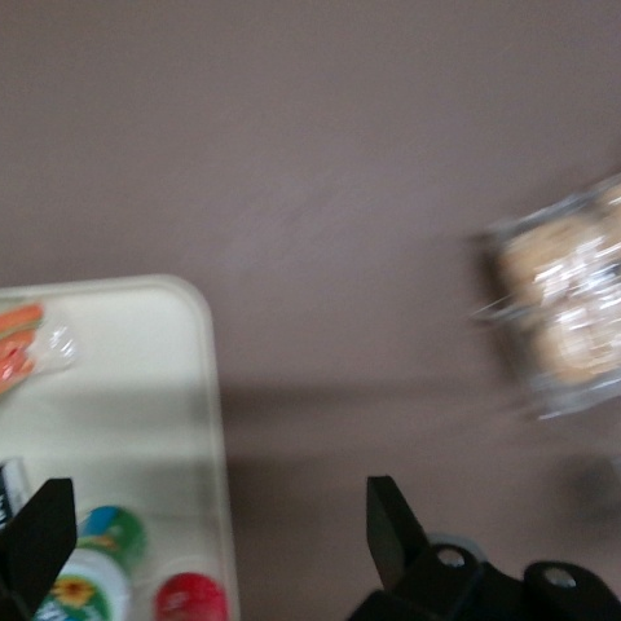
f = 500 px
Operator: What's the gripper-frame vertical offset between the gripper's line and the gum at (89, 577)?
Robot: Viewed through the wrist-mounted camera, the gum at (89, 577) is displaced vertically from the gripper's boresight by 10.2 cm down.
Operator: Tell me the end-effector-frame translation to the red lid at (190, 598).
Robot: I can touch the red lid at (190, 598) with my fingertips by moving 3.4 cm to the left, 15.3 cm down and 14.7 cm forward.
Operator: Is the tray at (135, 388) on the left or right of the gripper as seen in the photo?
Robot: Aligning the TCP with the tray at (135, 388) requires a shift to the left.
Operator: Left or right: which way must the jaws travel to line up with the gum at (89, 577)?
Robot: To bring the tool in line with the gum at (89, 577), nudge it left.
Operator: how far do I still have to push forward to be even with the tray at (135, 388)
Robot: In the pointing direction, the distance still to close between the jaws and the tray at (135, 388) is 18.5 cm.
